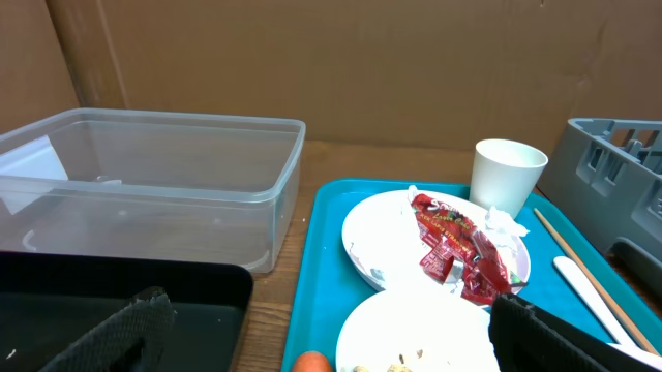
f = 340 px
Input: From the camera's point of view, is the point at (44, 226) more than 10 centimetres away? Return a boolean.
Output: true
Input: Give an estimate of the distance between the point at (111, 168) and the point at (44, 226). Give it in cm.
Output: 18.0 centimetres
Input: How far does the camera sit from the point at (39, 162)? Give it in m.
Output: 0.388 metres
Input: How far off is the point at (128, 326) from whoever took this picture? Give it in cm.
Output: 7.6 centimetres
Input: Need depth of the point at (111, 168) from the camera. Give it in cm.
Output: 47.2 centimetres
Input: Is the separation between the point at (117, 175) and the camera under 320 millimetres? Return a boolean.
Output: false
